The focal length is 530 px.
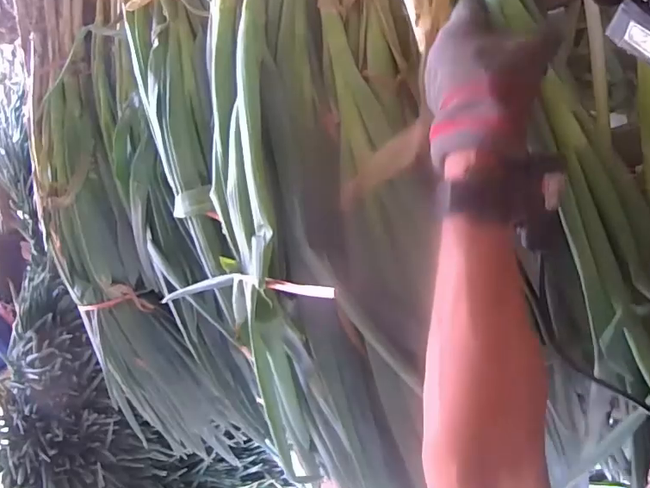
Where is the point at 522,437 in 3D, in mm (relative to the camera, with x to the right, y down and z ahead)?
(107, 117, 281)

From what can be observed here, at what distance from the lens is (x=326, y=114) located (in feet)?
1.559

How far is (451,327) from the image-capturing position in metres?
0.310

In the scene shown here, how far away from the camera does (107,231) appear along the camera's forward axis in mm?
817

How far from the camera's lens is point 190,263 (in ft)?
2.371

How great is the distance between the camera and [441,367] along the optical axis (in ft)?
1.011

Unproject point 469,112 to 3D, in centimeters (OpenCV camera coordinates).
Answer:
(9.1, -8.4, 31.9)

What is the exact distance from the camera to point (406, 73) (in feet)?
1.496

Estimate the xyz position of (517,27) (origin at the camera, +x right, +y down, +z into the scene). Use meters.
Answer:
(0.142, -0.165, 0.357)

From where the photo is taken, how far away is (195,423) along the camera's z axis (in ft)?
3.161

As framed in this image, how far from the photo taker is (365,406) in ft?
1.752

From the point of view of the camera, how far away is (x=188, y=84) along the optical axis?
0.587 metres
